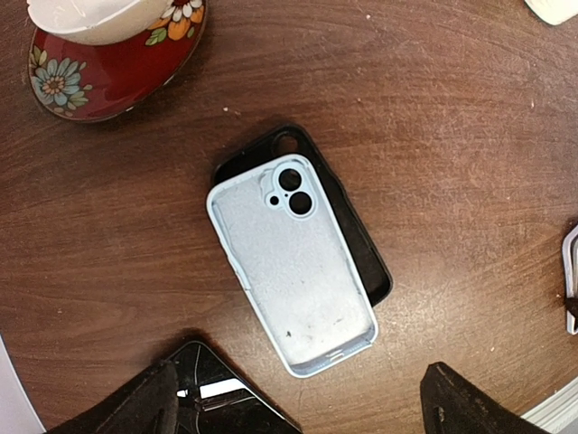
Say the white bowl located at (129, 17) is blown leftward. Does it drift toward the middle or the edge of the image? the edge
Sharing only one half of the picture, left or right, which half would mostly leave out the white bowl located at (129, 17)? right
